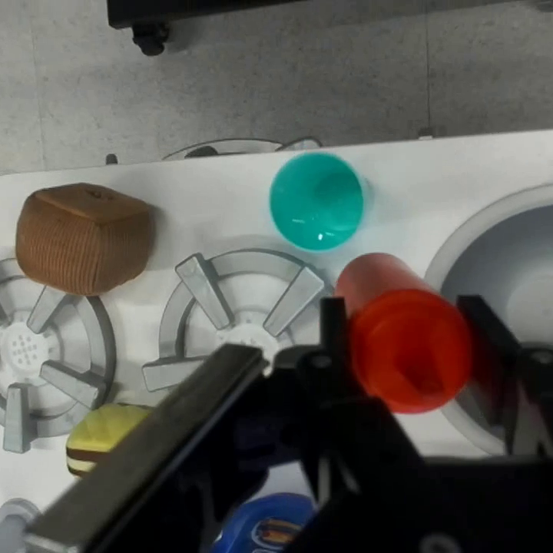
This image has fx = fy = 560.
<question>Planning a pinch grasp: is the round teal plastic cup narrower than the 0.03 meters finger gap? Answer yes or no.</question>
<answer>No.</answer>
